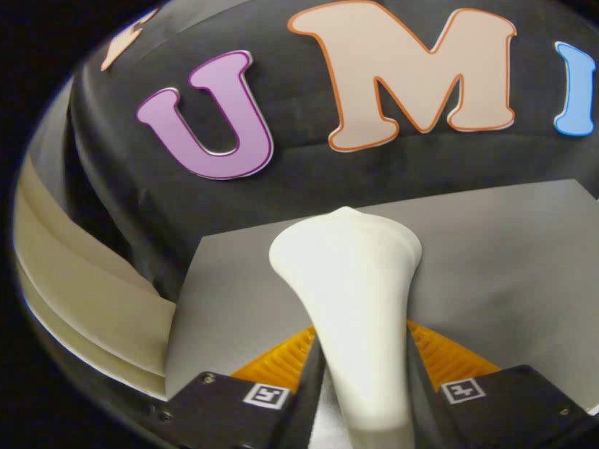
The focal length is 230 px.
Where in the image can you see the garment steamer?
[354,307]

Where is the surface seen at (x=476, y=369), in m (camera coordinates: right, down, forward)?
(0.073, 0.077, 0.062)

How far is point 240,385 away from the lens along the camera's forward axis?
0.233ft

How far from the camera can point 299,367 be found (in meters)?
0.096

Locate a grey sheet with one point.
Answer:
(534,286)

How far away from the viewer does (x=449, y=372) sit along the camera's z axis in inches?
2.63

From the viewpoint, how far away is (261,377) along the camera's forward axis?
0.085m

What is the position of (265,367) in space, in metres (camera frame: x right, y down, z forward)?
(-0.023, 0.079, 0.094)

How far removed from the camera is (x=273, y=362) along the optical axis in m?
0.100

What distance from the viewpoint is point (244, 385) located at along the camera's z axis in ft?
0.236

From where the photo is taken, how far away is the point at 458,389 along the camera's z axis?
48 millimetres

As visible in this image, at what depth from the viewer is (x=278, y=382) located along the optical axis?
0.081 meters
